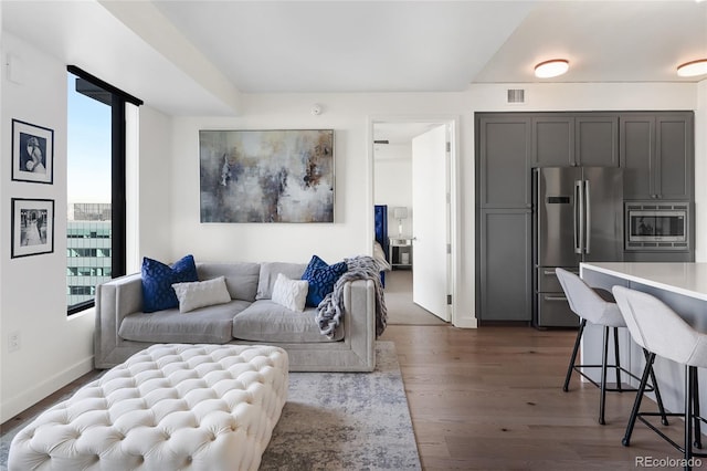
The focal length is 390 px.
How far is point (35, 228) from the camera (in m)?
2.506
